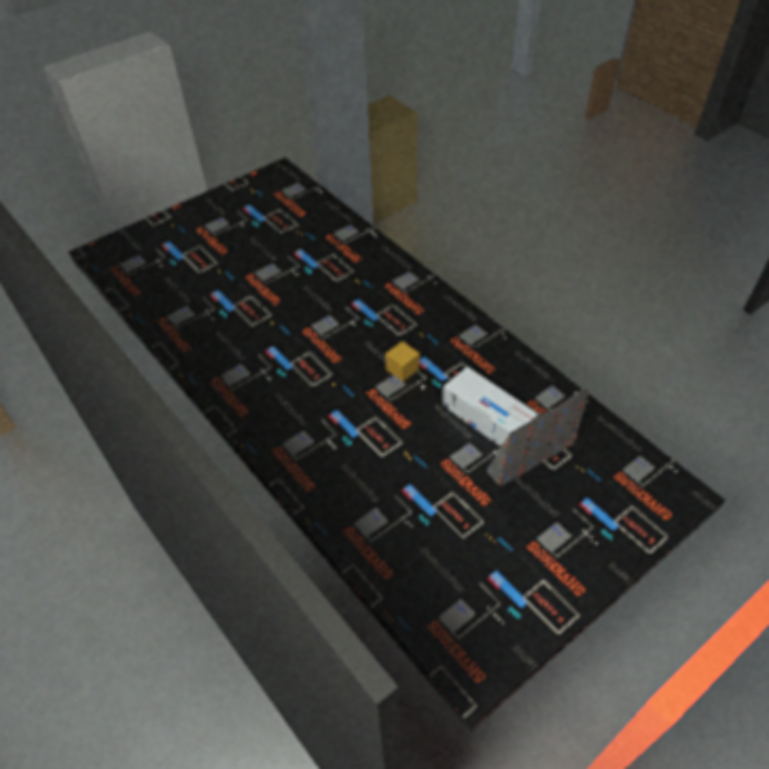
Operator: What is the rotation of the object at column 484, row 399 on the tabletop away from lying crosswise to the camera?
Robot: 44 degrees
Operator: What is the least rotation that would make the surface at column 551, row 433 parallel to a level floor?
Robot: 90 degrees
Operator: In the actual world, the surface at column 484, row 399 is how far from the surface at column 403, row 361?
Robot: 170 millimetres
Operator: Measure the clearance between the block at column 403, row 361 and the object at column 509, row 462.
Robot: 246 millimetres
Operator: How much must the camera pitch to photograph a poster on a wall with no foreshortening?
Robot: 49 degrees
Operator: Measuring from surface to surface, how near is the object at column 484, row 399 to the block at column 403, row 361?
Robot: 91 millimetres
